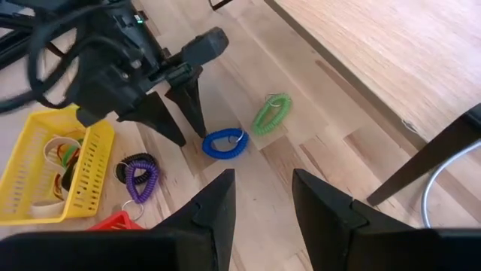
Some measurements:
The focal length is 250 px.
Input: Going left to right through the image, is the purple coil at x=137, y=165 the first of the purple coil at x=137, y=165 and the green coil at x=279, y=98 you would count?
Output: yes
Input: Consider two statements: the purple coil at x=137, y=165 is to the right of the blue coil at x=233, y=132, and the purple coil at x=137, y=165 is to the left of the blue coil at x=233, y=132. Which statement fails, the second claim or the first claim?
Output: the first claim
